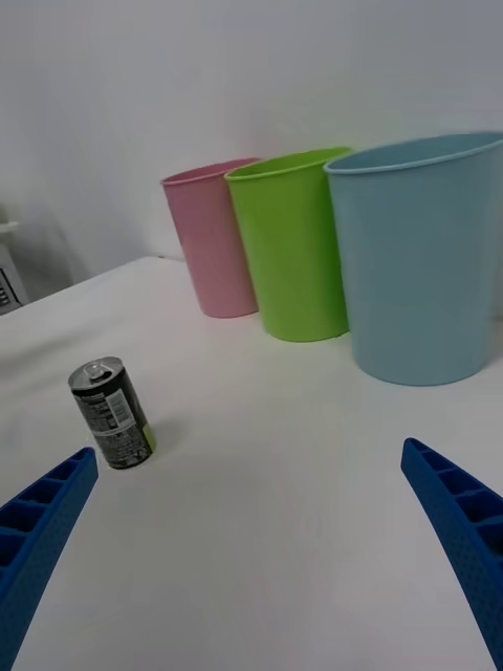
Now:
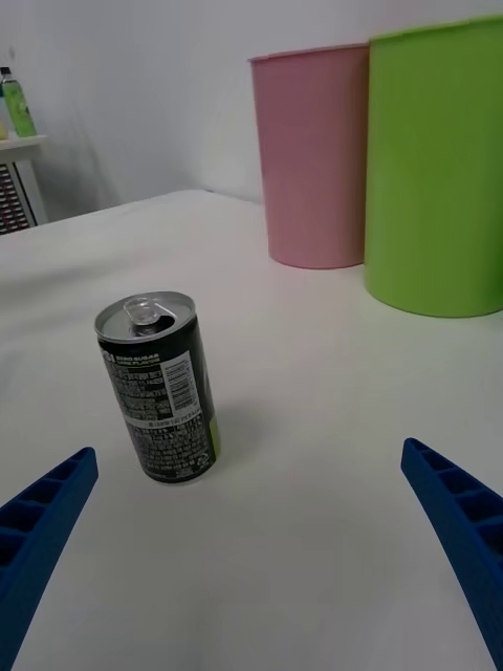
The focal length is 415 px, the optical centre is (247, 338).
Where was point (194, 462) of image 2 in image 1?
[137, 454]
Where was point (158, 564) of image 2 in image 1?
[118, 509]
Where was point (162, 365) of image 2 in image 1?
[107, 398]
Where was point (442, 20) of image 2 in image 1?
[286, 141]
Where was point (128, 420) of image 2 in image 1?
[94, 433]
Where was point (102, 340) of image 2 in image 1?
[73, 390]
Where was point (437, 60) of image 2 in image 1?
[259, 193]
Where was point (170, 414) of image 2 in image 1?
[116, 426]
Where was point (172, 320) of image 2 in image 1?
[110, 372]
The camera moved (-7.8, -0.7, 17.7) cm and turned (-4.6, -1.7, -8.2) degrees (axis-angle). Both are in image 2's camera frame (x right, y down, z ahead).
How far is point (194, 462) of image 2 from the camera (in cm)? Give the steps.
In image 1: (137, 454)
Lens distortion: small
Without the rotation = (137, 454) rotated by (4.6, 1.7, 8.2) degrees = (139, 403)
Parallax in y = 403 - 462 = -59 px
Pixels from centre = 403 - 338 = 65 px
Depth = (focal length × move down - pixels from centre × move ahead) / parallax = (415 × (-0.7) - 65 × 17.7) / (-59) = (-290.5 - 1150.5) / (-59) = -1441 / (-59) = 24.4 cm
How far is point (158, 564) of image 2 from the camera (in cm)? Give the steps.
In image 1: (118, 509)
Lens distortion: small
Without the rotation = (118, 509) rotated by (4.6, 1.7, 8.2) degrees = (115, 452)
Parallax in y = 452 - 564 = -112 px
Pixels from centre = 452 - 338 = 114 px
Depth = (focal length × move down - pixels from centre × move ahead) / parallax = (415 × (-0.7) - 114 × 17.7) / (-112) = (-290.5 - 2017.8) / (-112) = -2308.3 / (-112) = 20.6 cm
